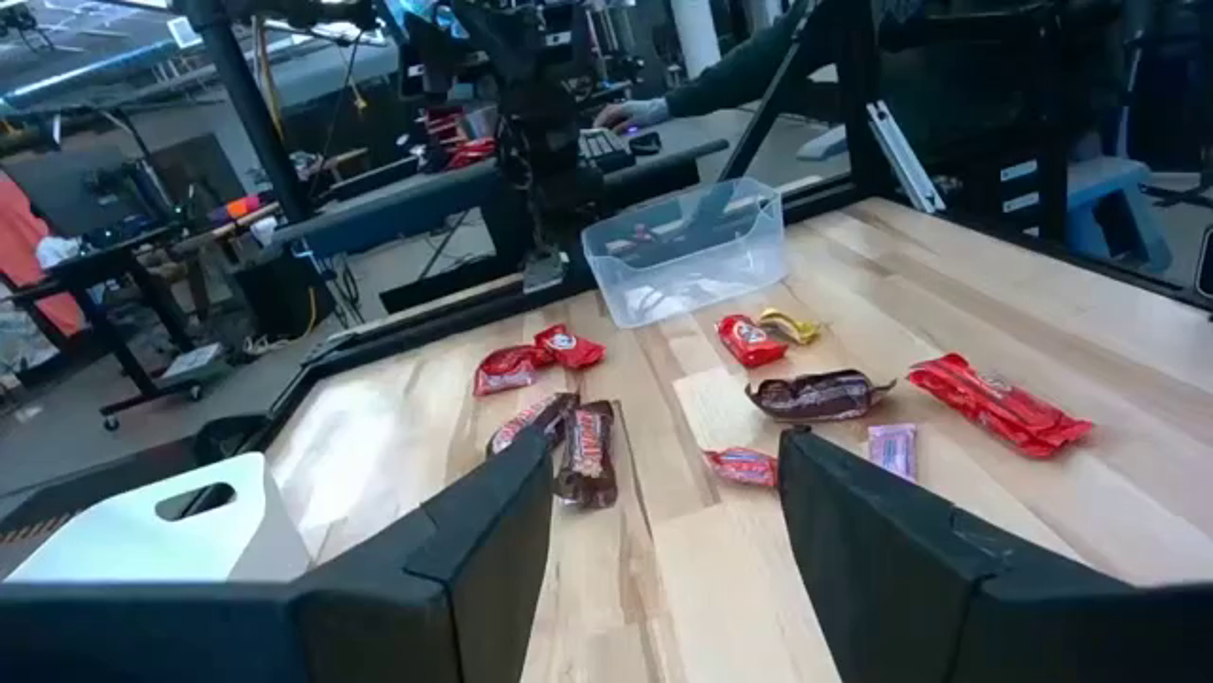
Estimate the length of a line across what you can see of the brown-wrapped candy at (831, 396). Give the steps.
Physical size ≈ 8.0 cm
Endpoints: (757, 405), (890, 389)
Size in pixels = √((890 − 757)² + (405 − 389)²) = 134 px
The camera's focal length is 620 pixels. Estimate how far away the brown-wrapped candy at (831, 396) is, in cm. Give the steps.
Depth = focal length × physical size / size in pixels = 620 × 8.0 / 134 = 37.0 cm
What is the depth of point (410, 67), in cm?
54.1
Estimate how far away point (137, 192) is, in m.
3.85
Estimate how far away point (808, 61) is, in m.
0.69
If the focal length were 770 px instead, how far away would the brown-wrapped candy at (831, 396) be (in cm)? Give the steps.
Depth = focal length × physical size / size in pixels = 770 × 8.0 / 134 = 46.0 cm
